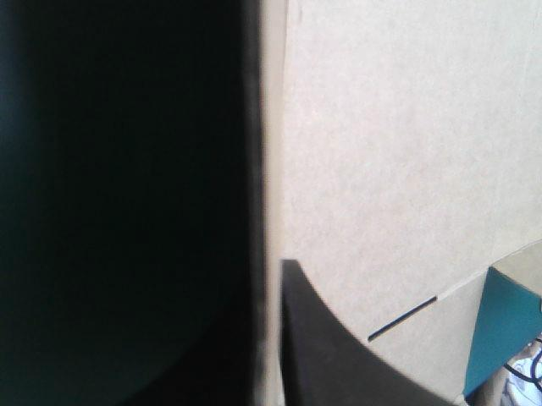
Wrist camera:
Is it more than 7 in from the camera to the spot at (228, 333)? No
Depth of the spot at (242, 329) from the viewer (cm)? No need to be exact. Roughly 8 cm from the viewpoint.
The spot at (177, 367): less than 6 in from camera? Yes
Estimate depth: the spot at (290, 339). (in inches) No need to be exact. The camera is 3 in from the spot at (290, 339).
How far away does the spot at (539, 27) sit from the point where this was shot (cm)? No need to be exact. Roughly 23 cm from the viewpoint.
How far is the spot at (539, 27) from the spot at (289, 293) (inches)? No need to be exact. Estimated: 9 in.
